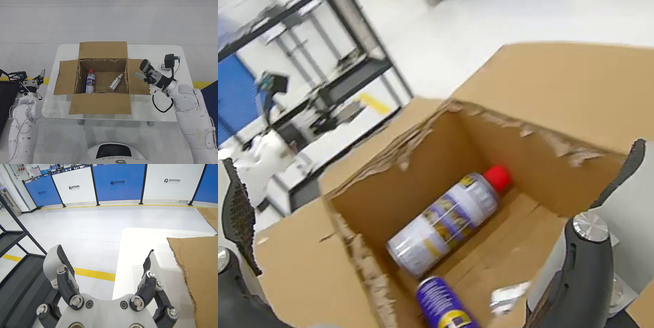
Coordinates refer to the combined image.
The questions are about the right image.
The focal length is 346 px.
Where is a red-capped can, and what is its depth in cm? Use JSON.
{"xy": [447, 220], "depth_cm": 46.7}
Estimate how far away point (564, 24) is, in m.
2.488
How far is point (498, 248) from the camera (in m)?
0.460
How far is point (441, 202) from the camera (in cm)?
48.6
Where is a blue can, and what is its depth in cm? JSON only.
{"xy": [447, 314], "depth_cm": 37.2}
